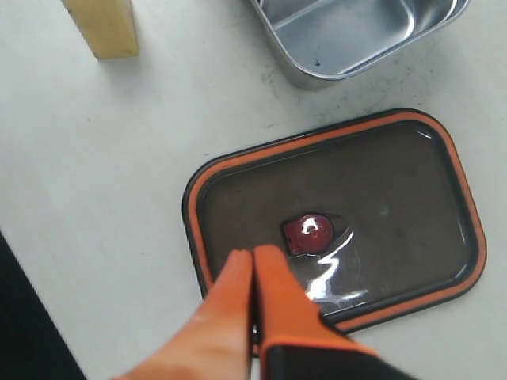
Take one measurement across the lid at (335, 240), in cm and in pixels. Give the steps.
Actual size: about 15.6 cm
Endpoints: (305, 132), (361, 329)
Size in pixels = sqrt((361 - 305)^2 + (329 - 132)^2) = 205 px
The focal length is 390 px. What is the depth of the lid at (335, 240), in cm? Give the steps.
Distance from the camera = focal length * actual size / size in pixels = 390 * 15.6 / 205 = 29.7 cm
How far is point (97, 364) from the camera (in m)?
0.29
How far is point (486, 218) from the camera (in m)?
0.32
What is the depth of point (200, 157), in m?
0.31
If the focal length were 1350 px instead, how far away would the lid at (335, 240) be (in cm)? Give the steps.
Distance from the camera = focal length * actual size / size in pixels = 1350 * 15.6 / 205 = 102.7 cm
